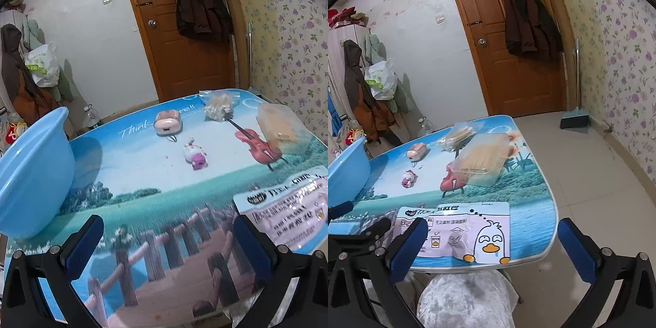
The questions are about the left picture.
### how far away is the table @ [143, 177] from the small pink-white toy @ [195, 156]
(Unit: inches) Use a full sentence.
distance from the small pink-white toy @ [195, 156] to the table @ [143, 177] is roughly 2.6 inches

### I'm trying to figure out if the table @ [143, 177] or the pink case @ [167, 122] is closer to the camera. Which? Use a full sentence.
In this photo, of the table @ [143, 177] and the pink case @ [167, 122], the one closer to the camera is the table.

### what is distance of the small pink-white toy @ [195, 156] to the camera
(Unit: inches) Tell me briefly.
The depth of the small pink-white toy @ [195, 156] is 6.7 inches.

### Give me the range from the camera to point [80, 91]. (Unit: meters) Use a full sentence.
From the viewpoint of this photo, point [80, 91] is 1.300 meters away.

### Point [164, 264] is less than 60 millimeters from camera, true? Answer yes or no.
no

